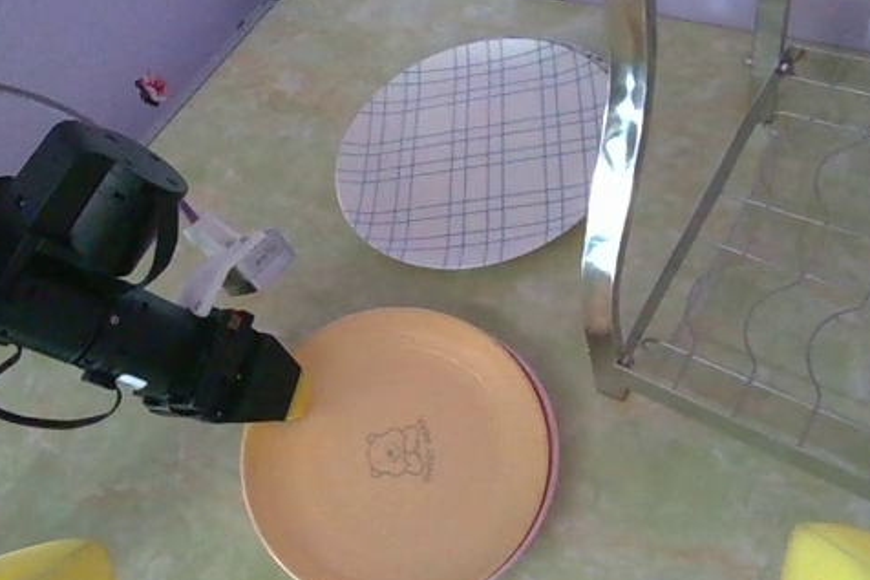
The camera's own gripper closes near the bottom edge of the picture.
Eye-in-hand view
lateral offset of the stacked plates near 403,460 from the gripper fingers? (in centimeters) Positive means left.
2
Moving forward 10 cm along where it's aimed, does the hand stay short of the stacked plates near 403,460?
yes
